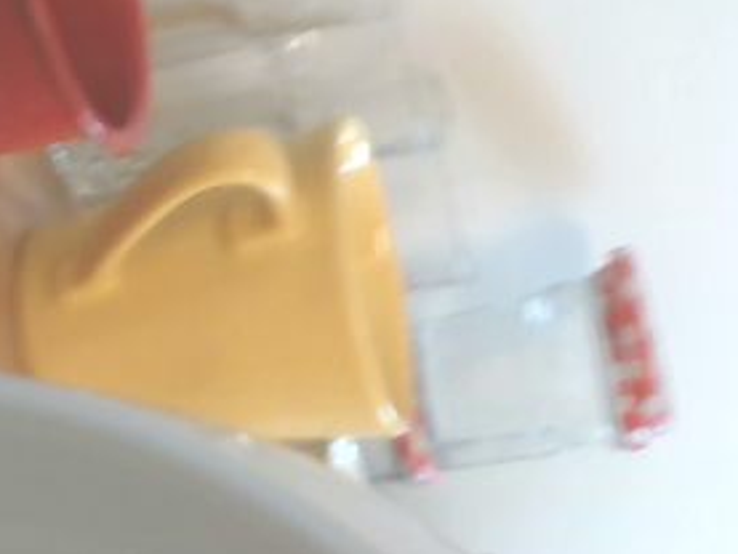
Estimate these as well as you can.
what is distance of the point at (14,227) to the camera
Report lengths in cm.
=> 51.3 cm.
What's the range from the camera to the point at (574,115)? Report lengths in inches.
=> 27.2 in.
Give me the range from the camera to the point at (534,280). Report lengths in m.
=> 0.744 m.
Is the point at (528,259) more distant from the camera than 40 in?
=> No.
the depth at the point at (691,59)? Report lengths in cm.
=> 67.6 cm.
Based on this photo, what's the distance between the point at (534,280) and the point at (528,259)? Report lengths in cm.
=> 1.2 cm.
